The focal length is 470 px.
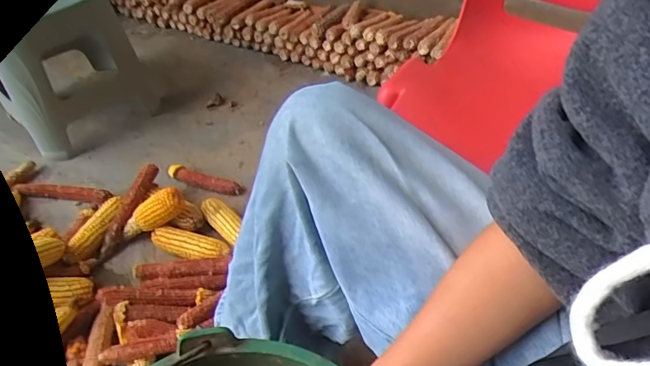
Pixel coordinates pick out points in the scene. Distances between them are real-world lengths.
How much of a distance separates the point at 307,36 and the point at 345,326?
0.890 meters

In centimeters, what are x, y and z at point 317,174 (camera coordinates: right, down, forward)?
(-0.6, -0.7, 37.4)

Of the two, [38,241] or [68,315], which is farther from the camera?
[38,241]

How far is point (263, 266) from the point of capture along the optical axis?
0.483 metres

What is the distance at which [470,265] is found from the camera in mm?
324

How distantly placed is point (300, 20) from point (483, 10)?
2.472 ft

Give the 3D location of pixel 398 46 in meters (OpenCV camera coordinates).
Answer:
(0.170, -0.317, 1.099)

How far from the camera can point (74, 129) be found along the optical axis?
3.448 ft

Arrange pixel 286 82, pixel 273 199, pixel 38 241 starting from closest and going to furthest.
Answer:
pixel 273 199, pixel 38 241, pixel 286 82

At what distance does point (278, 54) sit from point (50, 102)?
587 mm

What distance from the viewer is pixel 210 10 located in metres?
1.333

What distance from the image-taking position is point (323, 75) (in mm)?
1277

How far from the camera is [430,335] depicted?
12.85 inches

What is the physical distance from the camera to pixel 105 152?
1064 millimetres

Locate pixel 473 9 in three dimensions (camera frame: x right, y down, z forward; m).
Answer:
(0.212, -0.247, 0.671)

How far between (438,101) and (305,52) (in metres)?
0.660

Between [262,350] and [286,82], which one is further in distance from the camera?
[286,82]

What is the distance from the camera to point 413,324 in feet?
1.101

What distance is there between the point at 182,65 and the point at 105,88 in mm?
202

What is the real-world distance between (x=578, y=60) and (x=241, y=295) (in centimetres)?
45.0

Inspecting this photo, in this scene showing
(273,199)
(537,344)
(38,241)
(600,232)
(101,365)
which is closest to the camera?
(600,232)

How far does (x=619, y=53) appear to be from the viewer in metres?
0.217

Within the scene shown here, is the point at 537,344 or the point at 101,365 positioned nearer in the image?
the point at 537,344
